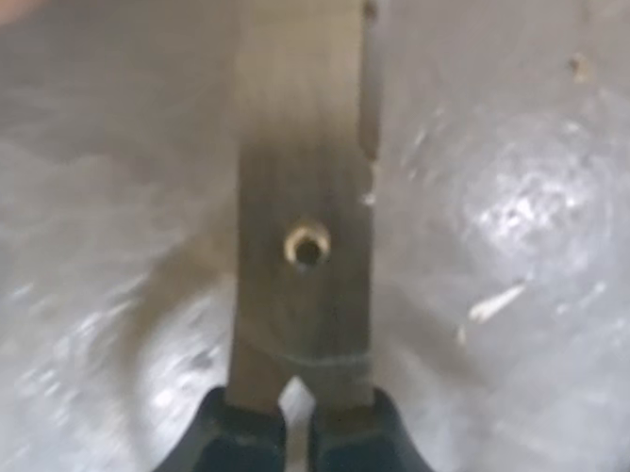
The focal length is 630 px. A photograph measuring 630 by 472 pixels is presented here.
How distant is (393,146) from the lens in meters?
0.09

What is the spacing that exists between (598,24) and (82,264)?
7.6 cm

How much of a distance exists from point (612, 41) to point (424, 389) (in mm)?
55

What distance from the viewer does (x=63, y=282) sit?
9.4 cm

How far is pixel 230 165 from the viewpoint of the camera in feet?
0.28

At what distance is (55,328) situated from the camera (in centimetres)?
9.7

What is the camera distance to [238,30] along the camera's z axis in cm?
7.8

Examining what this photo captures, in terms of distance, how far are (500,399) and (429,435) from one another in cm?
1.3

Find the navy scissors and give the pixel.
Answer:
(306, 132)

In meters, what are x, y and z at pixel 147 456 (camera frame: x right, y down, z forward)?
(-0.030, 0.036, 0.109)

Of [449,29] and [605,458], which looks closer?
[449,29]

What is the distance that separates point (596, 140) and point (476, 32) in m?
0.02

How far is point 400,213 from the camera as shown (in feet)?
0.30

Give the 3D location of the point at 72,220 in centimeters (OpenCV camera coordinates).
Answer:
(-3.5, -0.2, 8.9)

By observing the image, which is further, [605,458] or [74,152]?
[605,458]

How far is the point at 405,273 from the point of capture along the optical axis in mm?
96

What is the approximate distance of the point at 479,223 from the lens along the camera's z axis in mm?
93
